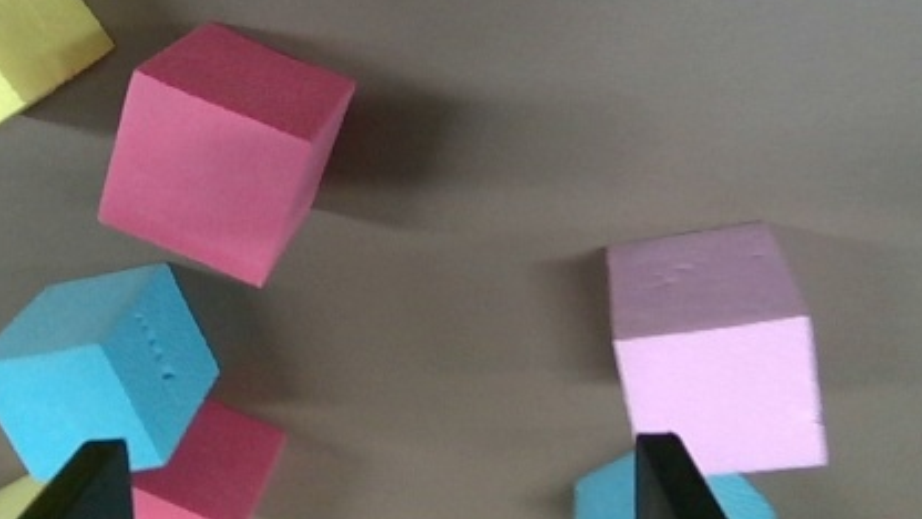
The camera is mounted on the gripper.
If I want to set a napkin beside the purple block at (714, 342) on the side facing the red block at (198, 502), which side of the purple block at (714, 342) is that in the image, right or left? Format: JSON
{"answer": "left"}
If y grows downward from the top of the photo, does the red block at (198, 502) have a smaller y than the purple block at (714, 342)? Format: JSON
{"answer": "no"}
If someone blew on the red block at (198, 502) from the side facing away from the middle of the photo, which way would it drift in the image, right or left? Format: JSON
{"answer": "right"}
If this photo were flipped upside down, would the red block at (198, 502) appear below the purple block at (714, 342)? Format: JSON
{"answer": "no"}
